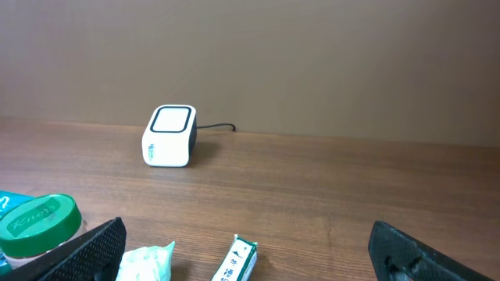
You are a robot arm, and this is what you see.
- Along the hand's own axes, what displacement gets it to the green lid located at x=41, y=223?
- Measured from the fingertips in gripper coordinates, the green lid located at x=41, y=223 lies 19.9 centimeters left, 10.2 centimeters down and 11.2 centimeters forward.
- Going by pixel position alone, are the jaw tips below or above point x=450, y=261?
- The jaw tips appear above point x=450, y=261 in the picture.
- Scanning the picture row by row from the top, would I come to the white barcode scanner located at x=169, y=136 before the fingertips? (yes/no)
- Yes.
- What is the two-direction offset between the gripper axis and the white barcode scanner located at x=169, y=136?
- To center the white barcode scanner located at x=169, y=136 on the tool axis, the gripper moves 15.1 centimeters left and 12.3 centimeters down.
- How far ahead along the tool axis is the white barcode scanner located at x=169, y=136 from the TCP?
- Something like 36.4 centimeters.
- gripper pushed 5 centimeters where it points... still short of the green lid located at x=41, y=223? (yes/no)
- Yes
